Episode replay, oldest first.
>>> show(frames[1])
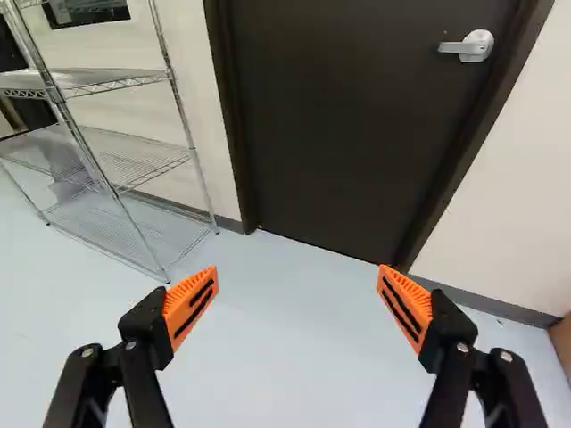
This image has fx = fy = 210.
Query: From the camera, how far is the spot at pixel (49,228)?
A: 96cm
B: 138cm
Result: B
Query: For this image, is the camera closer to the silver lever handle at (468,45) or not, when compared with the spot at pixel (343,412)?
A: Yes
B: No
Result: A
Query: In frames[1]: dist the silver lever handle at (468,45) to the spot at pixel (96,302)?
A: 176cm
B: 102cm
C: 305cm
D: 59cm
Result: A
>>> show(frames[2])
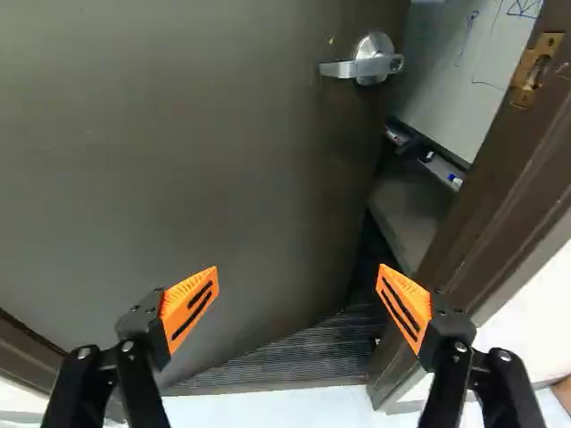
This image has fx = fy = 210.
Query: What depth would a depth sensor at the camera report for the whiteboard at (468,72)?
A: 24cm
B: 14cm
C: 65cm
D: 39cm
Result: C
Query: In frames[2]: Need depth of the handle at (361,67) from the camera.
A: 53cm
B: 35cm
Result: B
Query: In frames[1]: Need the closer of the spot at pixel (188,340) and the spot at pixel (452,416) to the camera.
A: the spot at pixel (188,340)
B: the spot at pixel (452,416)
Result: B
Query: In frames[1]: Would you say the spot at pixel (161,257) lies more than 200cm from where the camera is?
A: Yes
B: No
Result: B
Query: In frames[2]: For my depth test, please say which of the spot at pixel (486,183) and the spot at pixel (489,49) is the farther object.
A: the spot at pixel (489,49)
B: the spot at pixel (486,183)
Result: A
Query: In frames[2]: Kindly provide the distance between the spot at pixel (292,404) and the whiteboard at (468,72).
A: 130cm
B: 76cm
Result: A
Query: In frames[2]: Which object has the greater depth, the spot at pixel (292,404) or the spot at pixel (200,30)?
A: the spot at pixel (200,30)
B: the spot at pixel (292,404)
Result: B
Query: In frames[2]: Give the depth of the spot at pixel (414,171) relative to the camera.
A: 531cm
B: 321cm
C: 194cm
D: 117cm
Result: D
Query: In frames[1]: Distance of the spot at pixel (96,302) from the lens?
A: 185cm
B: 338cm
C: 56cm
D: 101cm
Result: D
